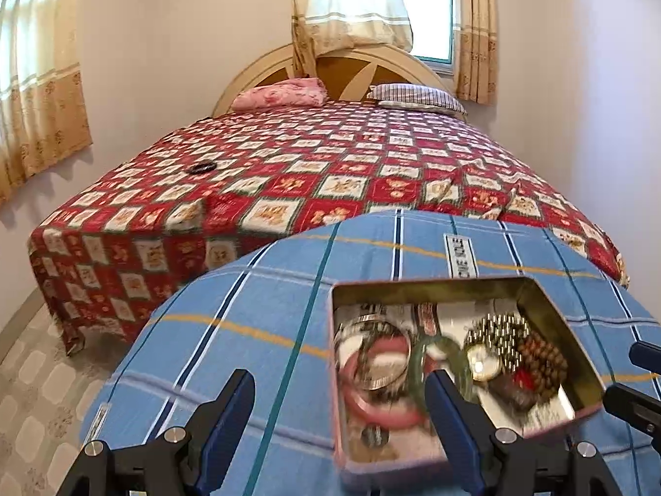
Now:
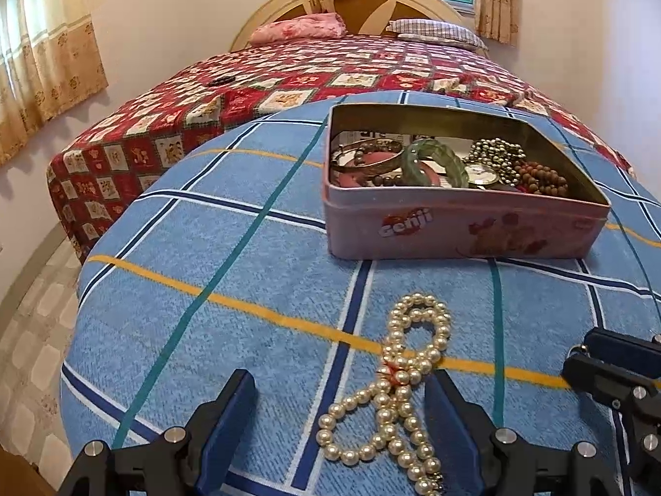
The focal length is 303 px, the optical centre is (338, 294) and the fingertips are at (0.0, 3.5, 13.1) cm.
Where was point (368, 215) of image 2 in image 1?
[379, 467]
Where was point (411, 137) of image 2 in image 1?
[413, 311]
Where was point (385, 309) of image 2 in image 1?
out of view
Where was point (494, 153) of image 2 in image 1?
[499, 336]
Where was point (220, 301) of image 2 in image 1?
out of view
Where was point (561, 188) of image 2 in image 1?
[562, 373]
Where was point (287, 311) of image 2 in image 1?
out of view
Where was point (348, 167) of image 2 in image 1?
[353, 380]
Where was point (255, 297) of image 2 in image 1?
out of view
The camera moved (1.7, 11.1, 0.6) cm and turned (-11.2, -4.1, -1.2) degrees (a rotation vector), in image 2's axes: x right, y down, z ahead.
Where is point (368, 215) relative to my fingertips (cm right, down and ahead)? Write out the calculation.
Same point in image 1: (379, 467)
Lens distortion: too large to triangulate
Estimated depth: about 15.0 cm
Right of the camera = (x - centre x) * depth / focal length = (368 - 338) * 15.0 / 303 = 1.5 cm
Down from the camera = (y - centre y) * depth / focal length = (215 - 294) * 15.0 / 303 = -3.9 cm
Offset = (right, down, depth) - fingertips = (1.5, -3.9, 15.0) - (0.0, 3.5, 13.1) = (1.5, -7.4, 1.9) cm
Would the fingertips close on that exact spot? no
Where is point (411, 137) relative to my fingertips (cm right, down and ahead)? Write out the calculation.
Same point in image 1: (413, 311)
Lens distortion: too large to triangulate
Estimated depth: about 25.5 cm
Right of the camera: about 7.0 cm
Down from the camera: about -14.9 cm
Offset = (right, down, depth) - fingertips = (7.0, -14.9, 25.5) - (0.0, 3.5, 13.1) = (7.0, -18.4, 12.4) cm
Would the fingertips close on that exact spot? no
